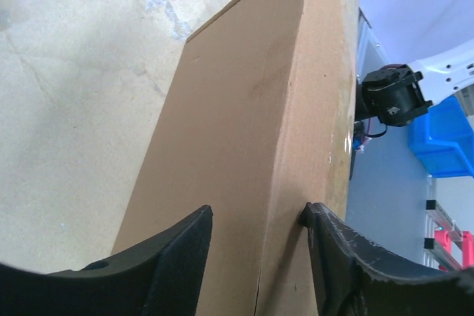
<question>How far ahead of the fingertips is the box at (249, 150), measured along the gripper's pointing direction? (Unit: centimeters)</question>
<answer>Approx. 3 cm</answer>
